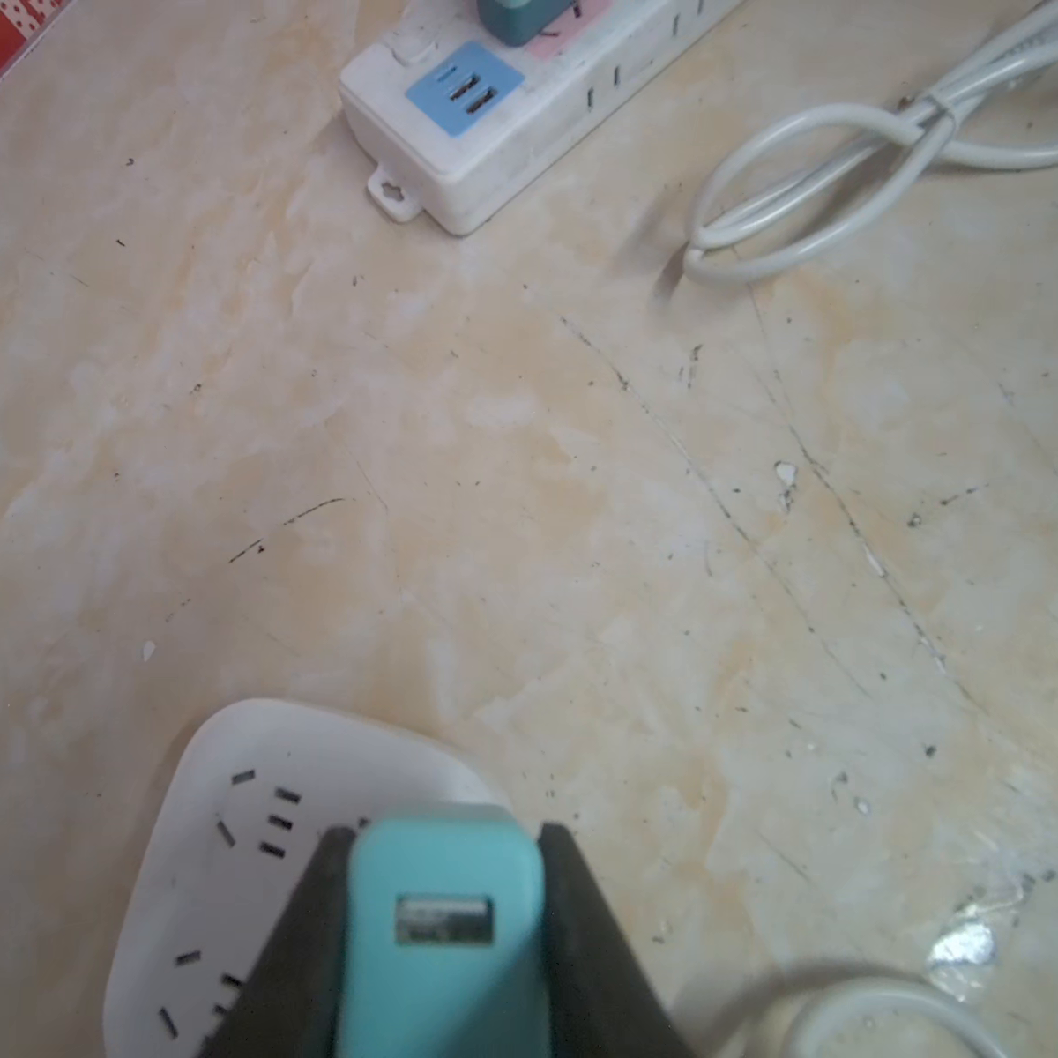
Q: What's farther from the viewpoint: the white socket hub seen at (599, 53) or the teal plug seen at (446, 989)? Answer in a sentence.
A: As for the white socket hub seen at (599, 53) and the teal plug seen at (446, 989), the farther away is the white socket hub.
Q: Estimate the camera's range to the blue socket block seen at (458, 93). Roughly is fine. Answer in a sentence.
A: The camera is separated from the blue socket block seen at (458, 93) by 22 cm.
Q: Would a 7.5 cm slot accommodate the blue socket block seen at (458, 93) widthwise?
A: yes
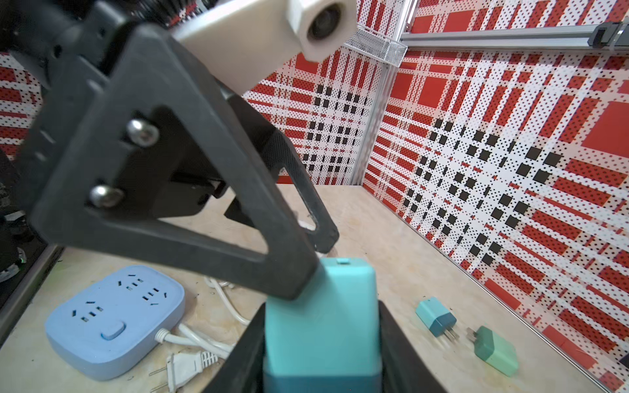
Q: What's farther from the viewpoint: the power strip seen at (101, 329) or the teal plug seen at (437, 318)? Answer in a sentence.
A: As for the power strip seen at (101, 329) and the teal plug seen at (437, 318), the farther away is the teal plug.
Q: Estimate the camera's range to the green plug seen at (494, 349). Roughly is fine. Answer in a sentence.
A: The camera is separated from the green plug seen at (494, 349) by 31 cm.
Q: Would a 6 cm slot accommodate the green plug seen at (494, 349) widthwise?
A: yes
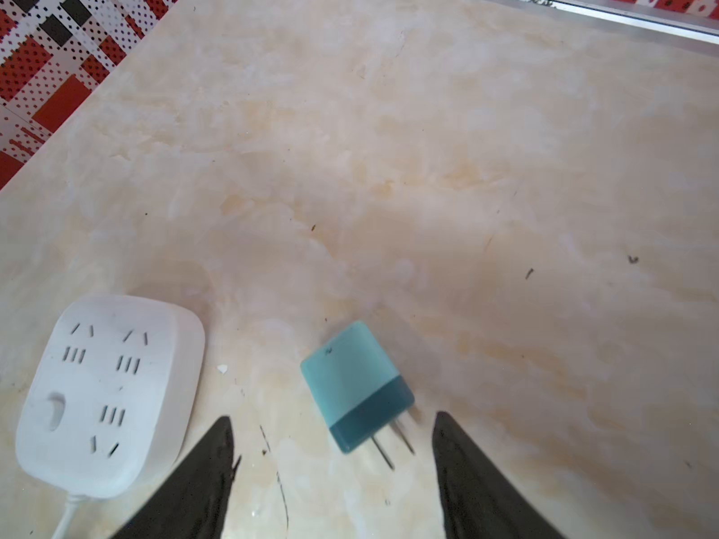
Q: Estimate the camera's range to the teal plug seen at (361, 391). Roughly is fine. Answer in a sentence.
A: The camera is separated from the teal plug seen at (361, 391) by 14 cm.
